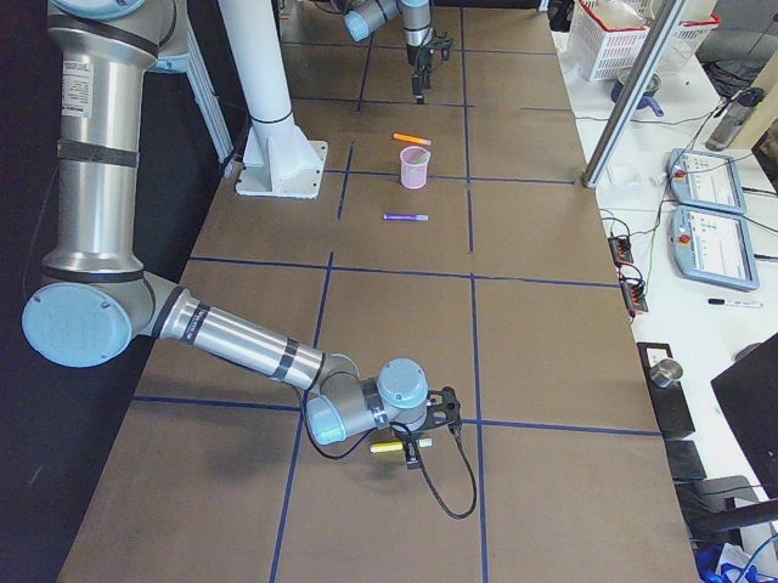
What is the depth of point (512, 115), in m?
1.663
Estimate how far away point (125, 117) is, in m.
0.557
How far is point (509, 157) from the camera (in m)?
1.526
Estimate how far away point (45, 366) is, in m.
0.879
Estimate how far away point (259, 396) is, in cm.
104.2
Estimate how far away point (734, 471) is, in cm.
104.3
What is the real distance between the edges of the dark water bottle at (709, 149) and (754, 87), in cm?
23.6
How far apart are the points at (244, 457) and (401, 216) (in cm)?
78.0
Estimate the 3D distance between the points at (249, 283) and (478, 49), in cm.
146.0
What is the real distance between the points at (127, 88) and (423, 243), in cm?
87.5
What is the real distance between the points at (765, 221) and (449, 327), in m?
1.209
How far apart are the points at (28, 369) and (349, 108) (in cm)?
129.7
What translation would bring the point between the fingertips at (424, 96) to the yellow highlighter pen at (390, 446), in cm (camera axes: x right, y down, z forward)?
-11.1, 94.8, -45.8
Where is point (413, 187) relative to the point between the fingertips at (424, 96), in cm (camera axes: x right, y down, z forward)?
-3.4, 28.8, 0.9
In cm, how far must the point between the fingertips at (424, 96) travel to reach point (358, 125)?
30.2
